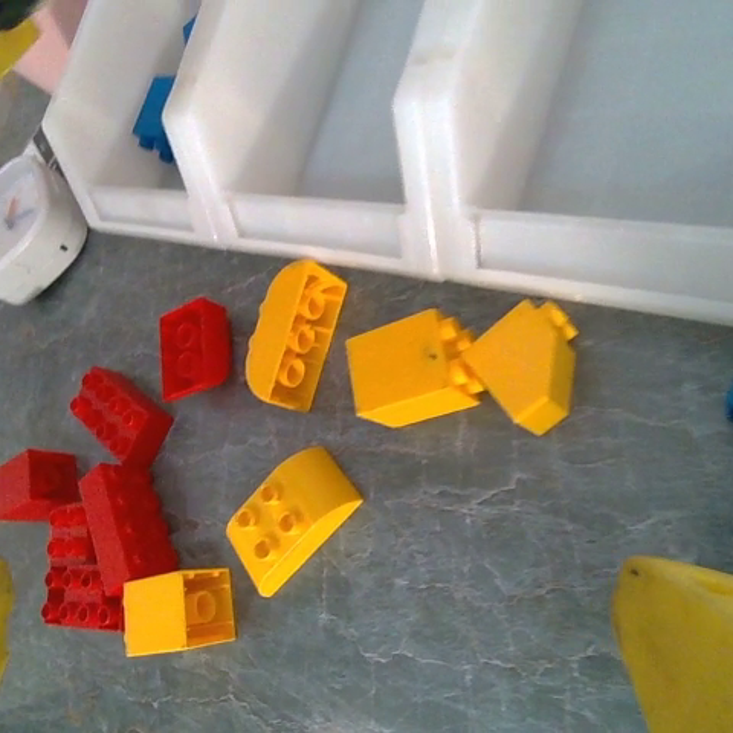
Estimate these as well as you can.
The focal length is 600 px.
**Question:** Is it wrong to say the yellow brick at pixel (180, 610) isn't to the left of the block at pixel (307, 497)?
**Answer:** yes

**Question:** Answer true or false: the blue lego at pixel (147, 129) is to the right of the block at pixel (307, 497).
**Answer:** false

